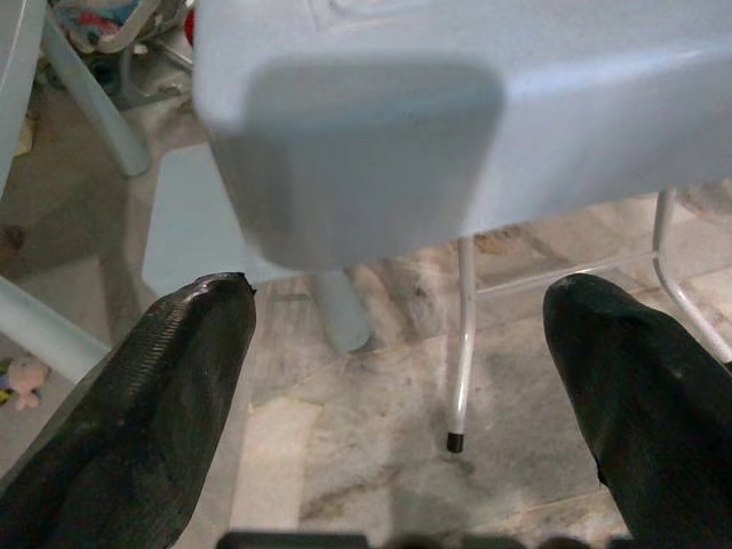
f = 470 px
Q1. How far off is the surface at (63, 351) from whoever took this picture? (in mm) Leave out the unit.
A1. 610

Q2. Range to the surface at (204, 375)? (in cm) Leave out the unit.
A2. 7.6

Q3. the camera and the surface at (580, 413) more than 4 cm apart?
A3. yes

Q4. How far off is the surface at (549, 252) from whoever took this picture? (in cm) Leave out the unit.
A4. 90.3

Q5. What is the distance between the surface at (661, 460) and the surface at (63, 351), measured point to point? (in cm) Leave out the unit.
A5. 71.5

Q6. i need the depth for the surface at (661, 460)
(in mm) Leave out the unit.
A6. 64

